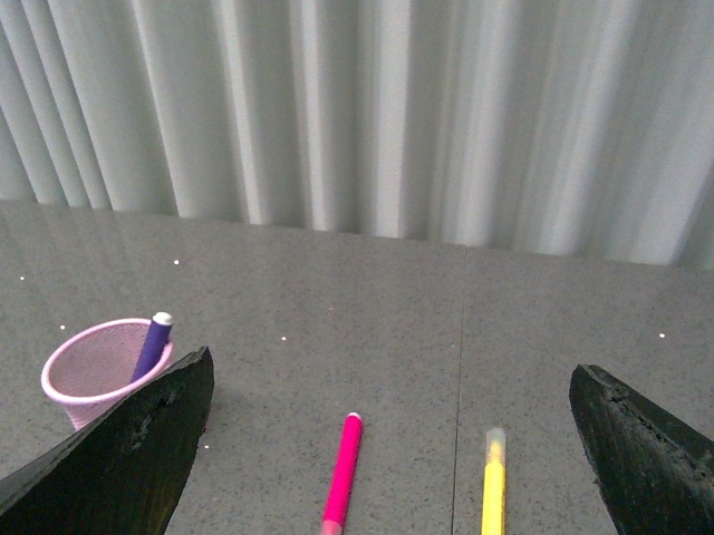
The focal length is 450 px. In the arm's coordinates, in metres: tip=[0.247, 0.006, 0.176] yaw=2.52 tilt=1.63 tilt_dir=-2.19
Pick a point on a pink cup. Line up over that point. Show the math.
Pink cup: pixel (87, 372)
Spot straight below the gripper: below the picture
Offset right in the picture ~ -0.224 m
Offset up in the picture ~ 0.193 m
Picture right, in the arm's axes = (cos(yaw), sin(yaw)) = (cos(2.52), sin(2.52)) = (-0.813, 0.582)
Picture up, in the arm's axes = (-sin(yaw), cos(yaw)) = (-0.582, -0.813)
Move = offset right * picture right + offset up * picture up = -0.224 * (-0.813, 0.582) + 0.193 * (-0.582, -0.813) = (0.070, -0.287) m
New position = tip + move = (0.247, 0.006) + (0.070, -0.287) = (0.317, -0.281) m
Length of the move = sqrt(0.070**2 + (-0.287)**2) = 0.295 m
Already lined up (within 0.02 m)? 0.295 >= 0.02, so no
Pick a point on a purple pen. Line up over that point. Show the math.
Purple pen: pixel (157, 337)
Spot straight below the gripper: below the picture
Offset right in the picture ~ -0.156 m
Offset up in the picture ~ 0.186 m
Picture right, in the arm's axes = (cos(yaw), sin(yaw)) = (cos(2.52), sin(2.52)) = (-0.813, 0.582)
Picture up, in the arm's axes = (-sin(yaw), cos(yaw)) = (-0.582, -0.813)
Move = offset right * picture right + offset up * picture up = -0.156 * (-0.813, 0.582) + 0.186 * (-0.582, -0.813) = (0.019, -0.242) m
New position = tip + move = (0.247, 0.006) + (0.019, -0.242) = (0.266, -0.236) m
Length of the move = sqrt(0.019**2 + (-0.242)**2) = 0.243 m
Already lined up (within 0.02 m)? 0.243 >= 0.02, so no
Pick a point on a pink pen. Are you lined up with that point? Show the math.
Pink pen: pixel (338, 498)
Spot straight below the gripper: below the picture
Offset right in the picture ~ -0.029 m
Offset up in the picture ~ 0.129 m
Picture right, in the arm's axes = (cos(yaw), sin(yaw)) = (cos(2.52), sin(2.52)) = (-0.813, 0.582)
Picture up, in the arm's axes = (-sin(yaw), cos(yaw)) = (-0.582, -0.813)
Move = offset right * picture right + offset up * picture up = -0.029 * (-0.813, 0.582) + 0.129 * (-0.582, -0.813) = (-0.052, -0.122) m
New position = tip + move = (0.247, 0.006) + (-0.052, -0.122) = (0.195, -0.116) m
Length of the move = sqrt((-0.052)**2 + (-0.122)**2) = 0.133 m
Lined up (within 0.02 m)? 0.133 >= 0.02, so no
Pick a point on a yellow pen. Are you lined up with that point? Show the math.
Yellow pen: pixel (494, 478)
Spot straight below the gripper: below the picture
Offset right in the picture ~ 0.086 m
Offset up in the picture ~ 0.143 m
Picture right, in the arm's axes = (cos(yaw), sin(yaw)) = (cos(2.52), sin(2.52)) = (-0.813, 0.582)
Picture up, in the arm's axes = (-sin(yaw), cos(yaw)) = (-0.582, -0.813)
Move = offset right * picture right + offset up * picture up = 0.086 * (-0.813, 0.582) + 0.143 * (-0.582, -0.813) = (-0.153, -0.066) m
New position = tip + move = (0.247, 0.006) + (-0.153, -0.066) = (0.094, -0.060) m
Length of the move = sqrt((-0.153)**2 + (-0.066)**2) = 0.167 m
Lined up (within 0.02 m)? 0.167 >= 0.02, so no
